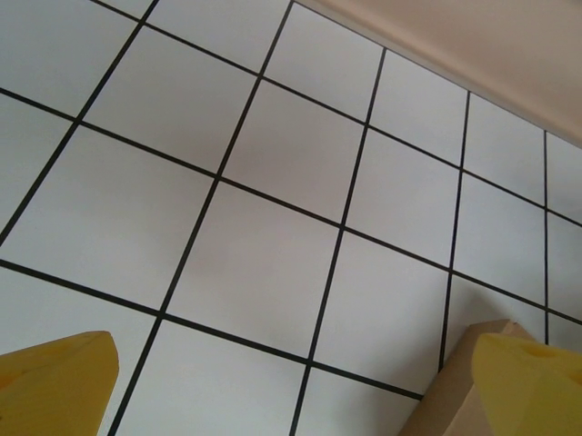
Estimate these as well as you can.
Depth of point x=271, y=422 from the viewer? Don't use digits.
Twenty-two centimetres.

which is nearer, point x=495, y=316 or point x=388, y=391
Point x=388, y=391.

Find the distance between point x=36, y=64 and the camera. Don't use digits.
Twenty-four centimetres.

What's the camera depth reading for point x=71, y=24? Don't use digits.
Twenty-six centimetres.

